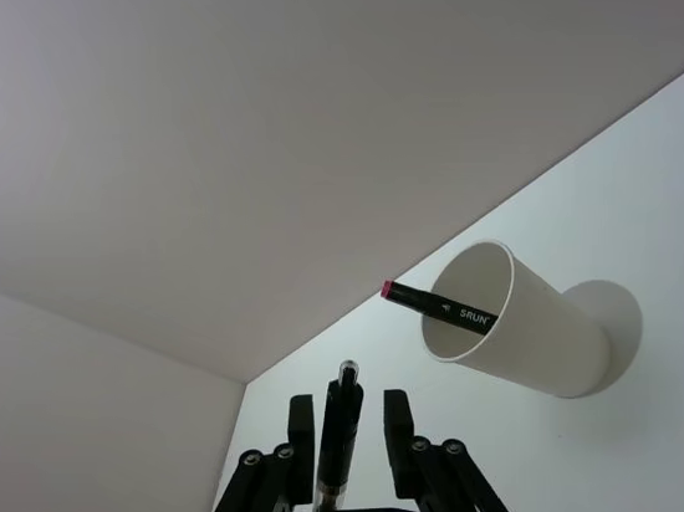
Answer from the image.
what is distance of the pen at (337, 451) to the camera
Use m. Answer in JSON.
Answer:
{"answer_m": 0.155}
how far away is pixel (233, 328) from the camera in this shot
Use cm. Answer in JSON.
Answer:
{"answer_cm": 86.9}
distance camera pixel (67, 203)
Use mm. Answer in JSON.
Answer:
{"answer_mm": 645}
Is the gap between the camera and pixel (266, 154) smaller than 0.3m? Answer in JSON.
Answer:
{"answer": false}
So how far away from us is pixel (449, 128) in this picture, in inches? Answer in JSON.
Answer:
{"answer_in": 18.8}
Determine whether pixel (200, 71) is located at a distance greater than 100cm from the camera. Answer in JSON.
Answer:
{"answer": false}
